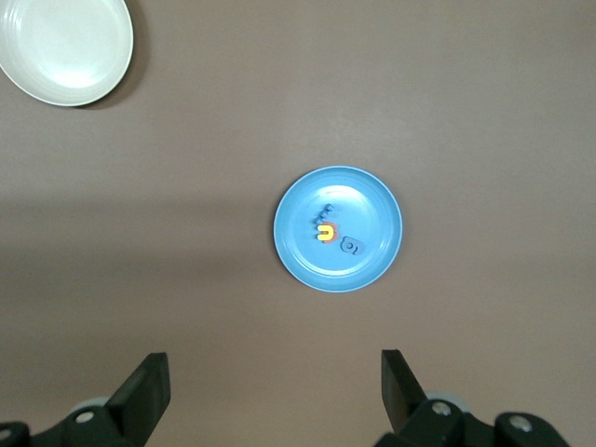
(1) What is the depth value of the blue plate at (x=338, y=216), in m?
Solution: About 0.568 m.
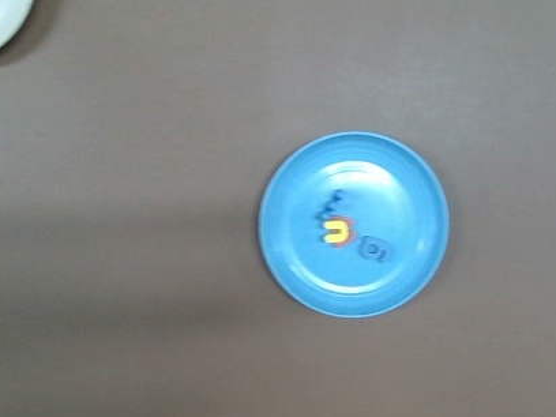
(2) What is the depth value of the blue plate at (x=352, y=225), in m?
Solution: About 0.573 m.
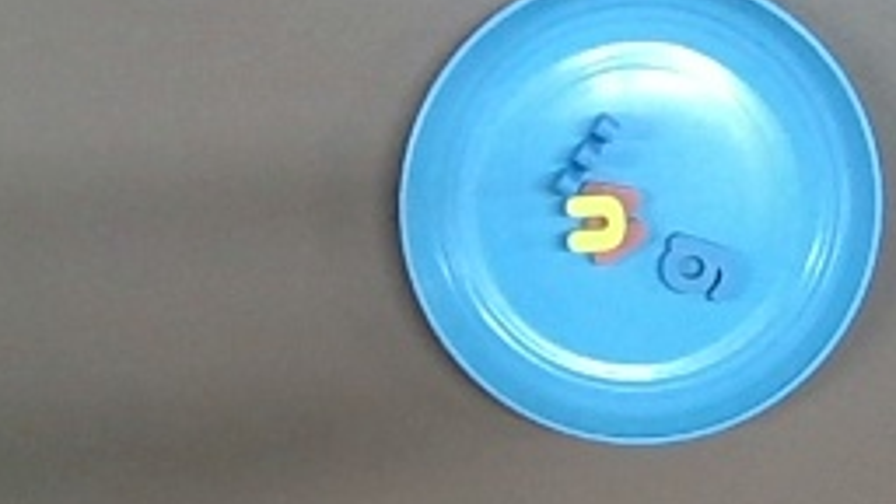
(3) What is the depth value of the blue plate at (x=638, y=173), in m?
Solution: About 0.571 m.
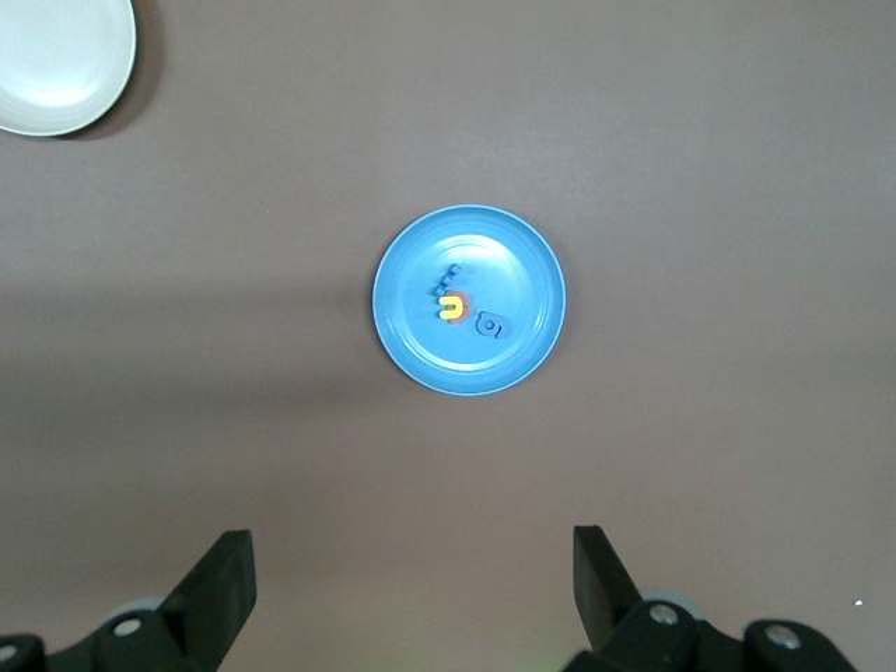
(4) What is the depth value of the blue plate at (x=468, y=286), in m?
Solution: About 0.570 m.
